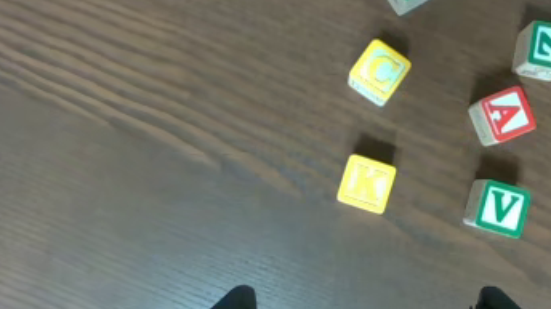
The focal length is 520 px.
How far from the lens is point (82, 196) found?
14.43 inches

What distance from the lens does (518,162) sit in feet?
1.103

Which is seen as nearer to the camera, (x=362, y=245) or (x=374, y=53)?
(x=374, y=53)

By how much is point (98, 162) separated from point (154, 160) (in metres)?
0.037

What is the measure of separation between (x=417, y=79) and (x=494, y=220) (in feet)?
0.355

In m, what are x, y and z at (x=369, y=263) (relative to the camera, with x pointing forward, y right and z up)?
(0.343, 0.063, -0.072)

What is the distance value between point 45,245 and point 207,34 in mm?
174

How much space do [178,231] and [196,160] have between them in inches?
1.86

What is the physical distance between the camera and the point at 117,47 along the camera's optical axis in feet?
1.219

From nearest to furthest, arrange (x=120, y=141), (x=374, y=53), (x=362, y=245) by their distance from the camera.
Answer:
(x=374, y=53) < (x=362, y=245) < (x=120, y=141)

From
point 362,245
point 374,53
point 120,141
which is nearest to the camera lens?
point 374,53

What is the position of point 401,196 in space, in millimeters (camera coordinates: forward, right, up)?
(344, 85, -28)

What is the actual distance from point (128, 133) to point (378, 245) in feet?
0.598

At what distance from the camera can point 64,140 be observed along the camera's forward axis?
14.58 inches

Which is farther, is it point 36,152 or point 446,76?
point 36,152

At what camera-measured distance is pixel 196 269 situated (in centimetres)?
35.5

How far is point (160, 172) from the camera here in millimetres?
362

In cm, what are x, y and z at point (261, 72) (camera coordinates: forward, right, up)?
(36.0, -0.8, 5.6)

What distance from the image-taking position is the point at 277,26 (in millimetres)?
361

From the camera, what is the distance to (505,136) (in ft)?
1.017

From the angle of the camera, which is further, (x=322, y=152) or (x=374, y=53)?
(x=322, y=152)

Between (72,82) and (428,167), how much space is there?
0.246 m

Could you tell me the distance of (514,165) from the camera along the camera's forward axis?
1.104 ft
